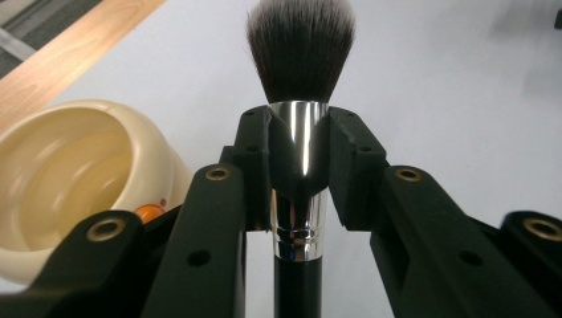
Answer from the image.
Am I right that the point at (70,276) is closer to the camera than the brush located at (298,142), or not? Yep.
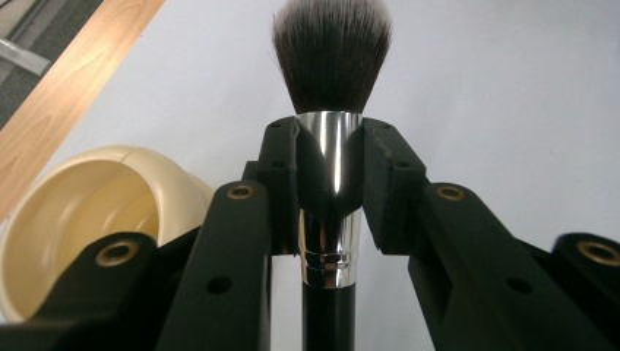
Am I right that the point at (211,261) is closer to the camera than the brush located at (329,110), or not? Yep.
